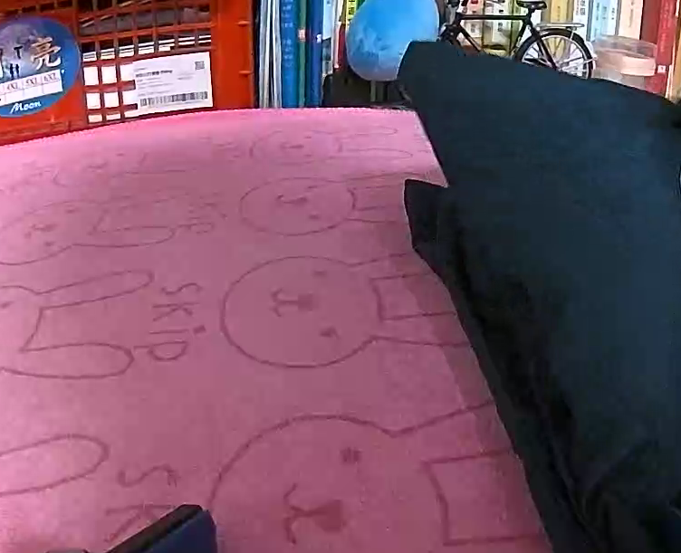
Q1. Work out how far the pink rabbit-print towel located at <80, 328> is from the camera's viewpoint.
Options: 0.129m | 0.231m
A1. 0.231m

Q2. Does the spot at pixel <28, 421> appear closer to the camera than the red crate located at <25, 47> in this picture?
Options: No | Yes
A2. Yes

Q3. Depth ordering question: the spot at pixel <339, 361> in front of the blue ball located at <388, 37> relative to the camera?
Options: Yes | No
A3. Yes

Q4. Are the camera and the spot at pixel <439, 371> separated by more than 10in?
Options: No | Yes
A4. No

